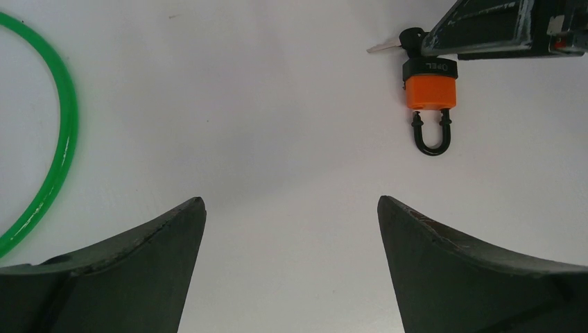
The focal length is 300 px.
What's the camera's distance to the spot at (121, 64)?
~279 mm.
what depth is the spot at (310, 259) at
~250 mm.
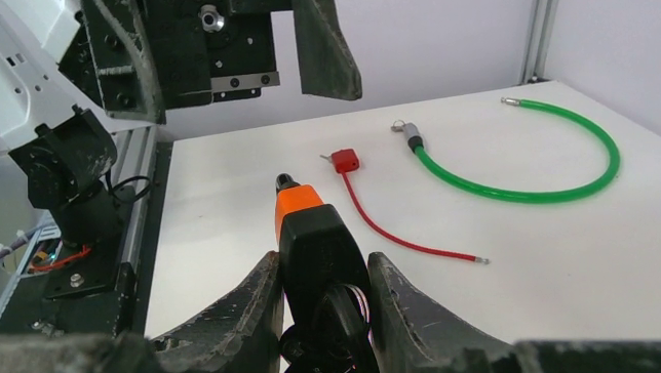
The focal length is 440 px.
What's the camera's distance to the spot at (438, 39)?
~820 mm.
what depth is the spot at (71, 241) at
~488 mm.
